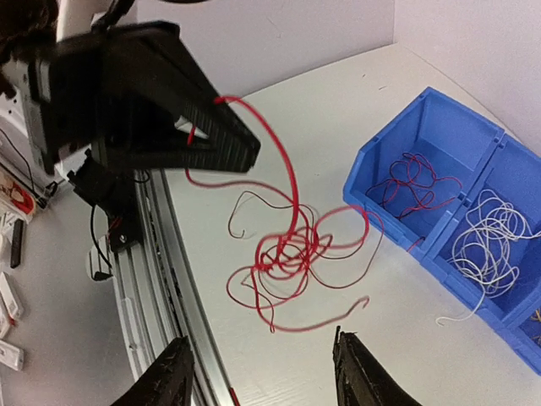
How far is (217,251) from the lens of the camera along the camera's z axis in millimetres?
464

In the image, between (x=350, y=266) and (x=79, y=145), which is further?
(x=350, y=266)

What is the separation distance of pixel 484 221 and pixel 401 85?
0.37 m

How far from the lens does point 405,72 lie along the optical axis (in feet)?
1.99

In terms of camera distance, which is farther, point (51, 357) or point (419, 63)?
point (419, 63)

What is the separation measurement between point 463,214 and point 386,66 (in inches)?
19.56

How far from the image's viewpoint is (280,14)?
54.2 cm

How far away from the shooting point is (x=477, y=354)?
0.29 meters

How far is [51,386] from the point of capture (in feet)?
1.20

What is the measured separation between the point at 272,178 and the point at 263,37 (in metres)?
0.33

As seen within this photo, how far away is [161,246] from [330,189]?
0.31 meters

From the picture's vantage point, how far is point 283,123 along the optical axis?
1.922 feet

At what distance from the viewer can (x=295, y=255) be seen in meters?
0.43

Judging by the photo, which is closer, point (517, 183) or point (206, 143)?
point (206, 143)

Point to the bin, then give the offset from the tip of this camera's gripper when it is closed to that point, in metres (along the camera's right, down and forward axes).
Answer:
(439, 128), offset (0.309, -0.186, 0.346)

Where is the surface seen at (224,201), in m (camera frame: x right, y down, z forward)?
(-0.072, -0.003, 0.513)

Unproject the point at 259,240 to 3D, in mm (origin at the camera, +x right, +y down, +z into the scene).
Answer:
(-8, 59, 458)

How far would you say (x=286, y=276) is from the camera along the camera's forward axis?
42.0 cm
